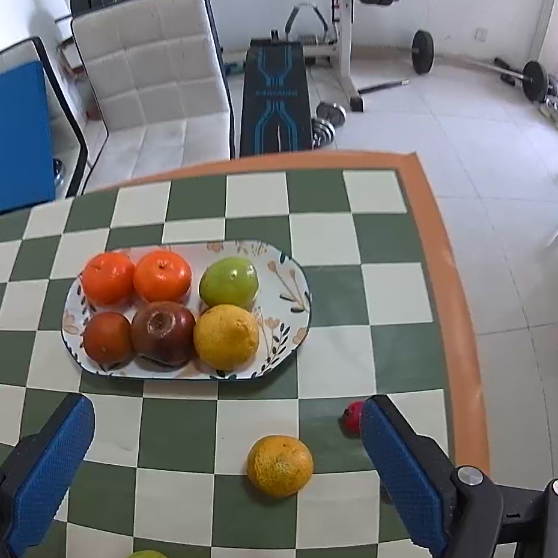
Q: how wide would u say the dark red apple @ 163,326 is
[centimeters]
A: My estimate is 6.0 centimeters.
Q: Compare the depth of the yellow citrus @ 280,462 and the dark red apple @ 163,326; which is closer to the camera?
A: I'd say the yellow citrus.
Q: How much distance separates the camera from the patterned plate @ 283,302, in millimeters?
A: It's 390 millimeters away.
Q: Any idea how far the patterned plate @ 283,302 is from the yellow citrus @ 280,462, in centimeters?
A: Best guess: 17.0 centimeters.
